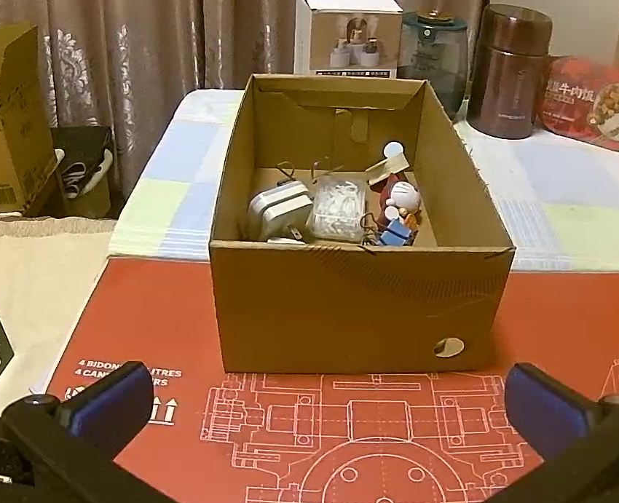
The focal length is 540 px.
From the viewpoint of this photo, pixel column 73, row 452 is 0.076 m away.
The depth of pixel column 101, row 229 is 1.040 m.
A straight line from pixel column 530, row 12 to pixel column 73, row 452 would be 0.852 m long.
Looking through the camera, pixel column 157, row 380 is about 0.422 m away.
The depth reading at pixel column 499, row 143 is 0.784 m.
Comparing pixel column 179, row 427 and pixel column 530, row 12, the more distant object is pixel column 530, row 12.
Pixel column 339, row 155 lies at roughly 0.681 m from the camera.
